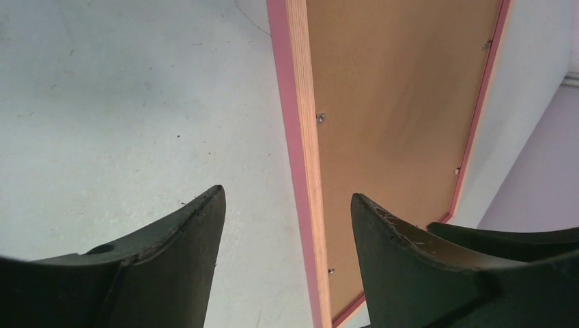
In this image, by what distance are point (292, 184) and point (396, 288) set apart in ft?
0.576

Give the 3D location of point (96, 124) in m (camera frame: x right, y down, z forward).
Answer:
(-0.099, -0.021, 0.148)

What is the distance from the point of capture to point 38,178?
141 mm

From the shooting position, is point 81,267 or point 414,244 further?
point 414,244

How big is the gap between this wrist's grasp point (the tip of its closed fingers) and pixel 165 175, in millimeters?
83

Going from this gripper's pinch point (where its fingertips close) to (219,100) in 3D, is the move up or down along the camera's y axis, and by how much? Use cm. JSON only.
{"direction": "up", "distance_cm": 5.9}

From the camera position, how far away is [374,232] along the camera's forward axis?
10.7cm

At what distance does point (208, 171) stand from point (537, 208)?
0.883m

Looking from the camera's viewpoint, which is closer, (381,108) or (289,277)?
(381,108)

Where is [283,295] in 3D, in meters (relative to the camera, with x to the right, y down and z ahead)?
(-0.008, 0.143, 0.321)

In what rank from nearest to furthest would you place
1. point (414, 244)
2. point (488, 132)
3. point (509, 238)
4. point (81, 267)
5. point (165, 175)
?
point (81, 267) < point (414, 244) < point (165, 175) < point (509, 238) < point (488, 132)

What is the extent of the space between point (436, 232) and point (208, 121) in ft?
0.795

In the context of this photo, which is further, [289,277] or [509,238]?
[289,277]

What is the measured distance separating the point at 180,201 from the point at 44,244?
2.87 inches

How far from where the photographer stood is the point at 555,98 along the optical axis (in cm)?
76.5

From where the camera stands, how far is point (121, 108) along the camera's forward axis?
152 mm

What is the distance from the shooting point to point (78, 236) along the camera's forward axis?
6.44 inches

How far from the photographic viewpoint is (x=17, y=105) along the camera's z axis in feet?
0.416

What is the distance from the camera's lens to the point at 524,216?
2.483 ft

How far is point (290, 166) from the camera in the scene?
24.8 centimetres

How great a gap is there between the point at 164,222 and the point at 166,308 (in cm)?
3.3

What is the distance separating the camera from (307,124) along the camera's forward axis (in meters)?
0.216

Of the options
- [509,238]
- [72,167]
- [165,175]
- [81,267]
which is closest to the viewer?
[81,267]

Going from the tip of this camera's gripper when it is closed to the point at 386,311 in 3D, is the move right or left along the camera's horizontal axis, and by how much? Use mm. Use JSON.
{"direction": "right", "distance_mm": 33}

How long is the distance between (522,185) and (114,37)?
37.48 inches

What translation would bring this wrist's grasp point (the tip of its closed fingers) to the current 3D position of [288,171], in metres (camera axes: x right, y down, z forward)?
(-0.001, -0.012, 0.099)

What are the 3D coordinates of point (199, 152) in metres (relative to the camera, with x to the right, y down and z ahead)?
(-0.059, -0.008, 0.190)
